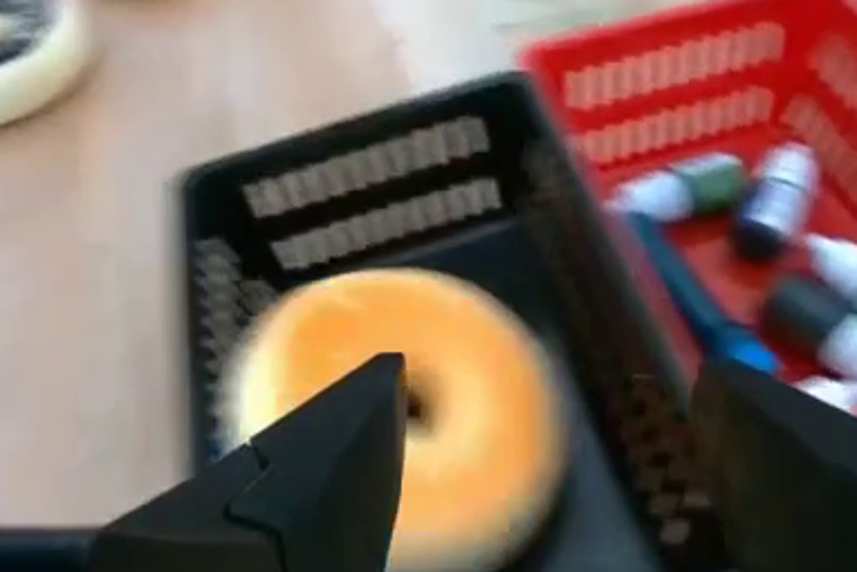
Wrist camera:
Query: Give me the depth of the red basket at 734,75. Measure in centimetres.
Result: 25.9 cm or so.
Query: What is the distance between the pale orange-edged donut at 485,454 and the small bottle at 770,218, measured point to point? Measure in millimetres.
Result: It comes to 124 mm.
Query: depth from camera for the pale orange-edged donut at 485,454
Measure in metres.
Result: 0.178 m, roughly.
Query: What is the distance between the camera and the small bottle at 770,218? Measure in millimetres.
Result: Close to 233 mm.
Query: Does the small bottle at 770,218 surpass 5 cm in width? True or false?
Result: false
